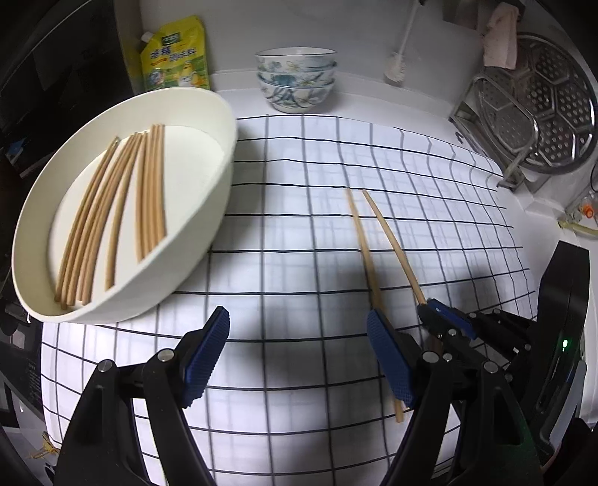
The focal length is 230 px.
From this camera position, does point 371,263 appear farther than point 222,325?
Yes

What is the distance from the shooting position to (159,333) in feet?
0.521

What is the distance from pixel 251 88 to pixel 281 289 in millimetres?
384

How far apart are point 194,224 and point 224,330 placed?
6.6 centimetres

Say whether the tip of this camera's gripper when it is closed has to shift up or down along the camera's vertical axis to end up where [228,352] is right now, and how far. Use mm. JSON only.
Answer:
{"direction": "down", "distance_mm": 44}

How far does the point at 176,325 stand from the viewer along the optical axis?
0.539 feet

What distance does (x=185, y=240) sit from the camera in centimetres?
12.8

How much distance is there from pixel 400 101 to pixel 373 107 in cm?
9.1

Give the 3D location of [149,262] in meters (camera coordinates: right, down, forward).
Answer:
(-0.081, 0.006, 0.105)

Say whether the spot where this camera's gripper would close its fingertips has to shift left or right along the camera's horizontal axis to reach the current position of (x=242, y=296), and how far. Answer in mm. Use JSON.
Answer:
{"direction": "left", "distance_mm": 46}

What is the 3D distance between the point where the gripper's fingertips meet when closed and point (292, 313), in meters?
0.053

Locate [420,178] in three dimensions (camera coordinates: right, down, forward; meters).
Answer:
(0.167, -0.100, 0.272)

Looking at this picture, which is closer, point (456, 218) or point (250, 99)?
point (456, 218)

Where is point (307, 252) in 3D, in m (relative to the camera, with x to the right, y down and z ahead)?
(0.008, 0.002, 0.206)

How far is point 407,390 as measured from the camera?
6.3 cm

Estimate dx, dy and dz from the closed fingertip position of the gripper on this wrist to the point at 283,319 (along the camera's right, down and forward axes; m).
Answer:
(-0.012, 0.020, 0.047)

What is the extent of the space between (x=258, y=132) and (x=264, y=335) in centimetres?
23.9

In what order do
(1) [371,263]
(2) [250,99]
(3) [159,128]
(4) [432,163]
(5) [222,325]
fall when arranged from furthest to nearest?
(2) [250,99] → (4) [432,163] → (3) [159,128] → (1) [371,263] → (5) [222,325]

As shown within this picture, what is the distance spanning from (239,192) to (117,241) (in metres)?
0.135

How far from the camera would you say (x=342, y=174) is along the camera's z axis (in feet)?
0.837

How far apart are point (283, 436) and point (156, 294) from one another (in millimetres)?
143

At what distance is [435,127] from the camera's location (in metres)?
0.365

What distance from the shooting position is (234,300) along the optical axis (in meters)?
0.180

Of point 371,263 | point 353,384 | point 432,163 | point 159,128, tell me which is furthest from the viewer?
point 432,163

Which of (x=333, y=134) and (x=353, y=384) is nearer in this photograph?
(x=353, y=384)

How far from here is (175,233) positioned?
0.374 feet

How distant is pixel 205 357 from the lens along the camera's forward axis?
3.10 inches
